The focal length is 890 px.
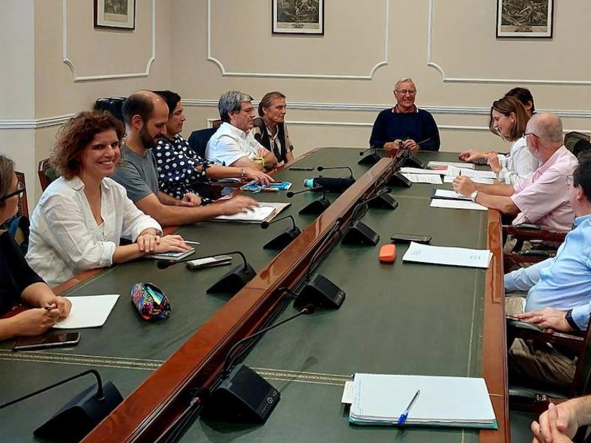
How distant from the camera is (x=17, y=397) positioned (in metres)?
1.91

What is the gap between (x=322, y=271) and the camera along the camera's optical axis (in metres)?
3.03

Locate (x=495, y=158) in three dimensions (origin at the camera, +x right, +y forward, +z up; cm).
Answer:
(139, 612, 44)

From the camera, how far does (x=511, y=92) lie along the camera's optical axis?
20.2ft

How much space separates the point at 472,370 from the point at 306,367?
1.27 ft

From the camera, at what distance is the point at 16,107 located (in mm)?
6138

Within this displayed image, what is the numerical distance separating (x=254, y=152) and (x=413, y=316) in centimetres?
388

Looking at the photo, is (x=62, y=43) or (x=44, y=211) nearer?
(x=44, y=211)

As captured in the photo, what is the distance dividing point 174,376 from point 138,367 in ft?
0.89

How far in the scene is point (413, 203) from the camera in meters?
4.52

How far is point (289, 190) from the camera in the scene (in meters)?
4.84

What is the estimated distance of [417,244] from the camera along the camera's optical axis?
3448mm

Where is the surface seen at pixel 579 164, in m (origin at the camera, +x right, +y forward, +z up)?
(1.02, 3.19, 0.20)

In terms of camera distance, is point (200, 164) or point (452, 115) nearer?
point (200, 164)

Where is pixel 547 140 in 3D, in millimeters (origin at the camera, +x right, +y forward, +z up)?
(1339, 4703, 431)

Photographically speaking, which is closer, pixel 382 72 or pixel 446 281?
pixel 446 281

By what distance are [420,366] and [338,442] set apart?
480 millimetres

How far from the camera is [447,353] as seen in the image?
2198 mm

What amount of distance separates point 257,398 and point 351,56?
696 cm

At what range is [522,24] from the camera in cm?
807

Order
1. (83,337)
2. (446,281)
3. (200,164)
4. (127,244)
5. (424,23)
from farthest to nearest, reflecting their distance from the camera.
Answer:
(424,23), (200,164), (127,244), (446,281), (83,337)

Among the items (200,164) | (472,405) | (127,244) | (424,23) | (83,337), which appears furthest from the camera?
(424,23)

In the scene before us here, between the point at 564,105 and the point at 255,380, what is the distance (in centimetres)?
691
